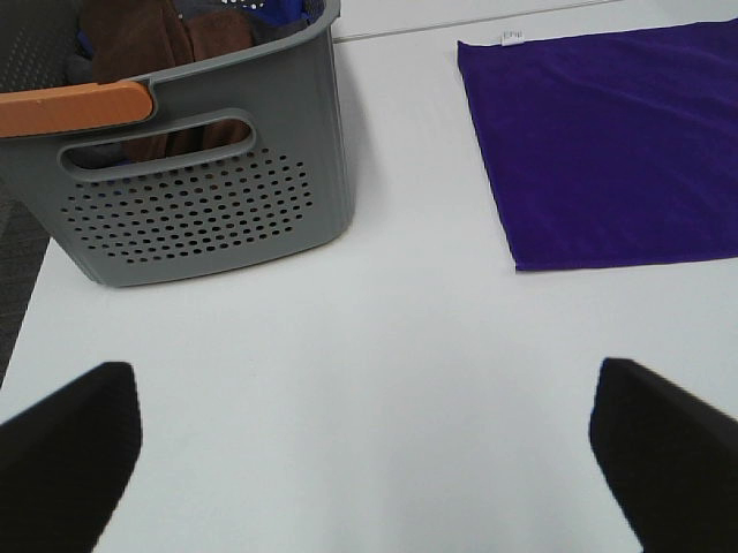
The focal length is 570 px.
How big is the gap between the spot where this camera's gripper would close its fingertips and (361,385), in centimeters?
28.5

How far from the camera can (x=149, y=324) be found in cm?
45.2

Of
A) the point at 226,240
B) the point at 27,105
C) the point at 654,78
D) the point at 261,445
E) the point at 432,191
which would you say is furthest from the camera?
the point at 654,78

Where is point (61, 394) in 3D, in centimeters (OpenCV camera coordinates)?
(-5.3, 2.5, 10.0)

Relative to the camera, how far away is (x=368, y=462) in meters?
0.363

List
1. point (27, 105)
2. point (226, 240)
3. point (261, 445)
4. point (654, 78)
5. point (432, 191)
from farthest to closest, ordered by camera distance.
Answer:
point (654, 78)
point (432, 191)
point (226, 240)
point (261, 445)
point (27, 105)

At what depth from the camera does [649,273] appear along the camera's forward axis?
43.5 cm

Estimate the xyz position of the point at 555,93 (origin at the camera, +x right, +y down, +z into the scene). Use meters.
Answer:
(0.191, -0.160, 0.582)

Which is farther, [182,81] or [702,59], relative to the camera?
[702,59]

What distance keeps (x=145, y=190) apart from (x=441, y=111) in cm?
32.2

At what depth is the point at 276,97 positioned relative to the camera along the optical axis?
1.143ft

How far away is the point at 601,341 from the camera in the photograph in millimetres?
402

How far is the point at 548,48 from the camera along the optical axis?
24.98 inches

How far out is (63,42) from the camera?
509 mm

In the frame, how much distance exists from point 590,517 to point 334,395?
0.173 metres

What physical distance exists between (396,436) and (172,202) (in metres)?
0.219

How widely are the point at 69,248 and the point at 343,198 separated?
204 mm

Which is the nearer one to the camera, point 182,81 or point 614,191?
point 182,81

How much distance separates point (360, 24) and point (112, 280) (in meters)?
0.449

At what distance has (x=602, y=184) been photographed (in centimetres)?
49.5

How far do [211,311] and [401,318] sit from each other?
151 millimetres

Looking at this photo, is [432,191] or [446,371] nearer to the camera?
[446,371]

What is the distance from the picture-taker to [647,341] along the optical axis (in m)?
0.398

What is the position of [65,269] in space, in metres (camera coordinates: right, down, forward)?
(-0.262, 0.015, 0.499)

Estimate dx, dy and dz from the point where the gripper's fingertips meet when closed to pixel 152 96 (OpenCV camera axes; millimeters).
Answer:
(-119, -118, 197)

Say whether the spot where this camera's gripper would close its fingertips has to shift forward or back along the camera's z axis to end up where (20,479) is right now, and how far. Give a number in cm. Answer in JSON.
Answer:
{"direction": "back", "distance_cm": 4.0}

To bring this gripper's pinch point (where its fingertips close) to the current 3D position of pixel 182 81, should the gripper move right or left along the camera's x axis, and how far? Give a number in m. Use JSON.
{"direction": "left", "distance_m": 0.103}
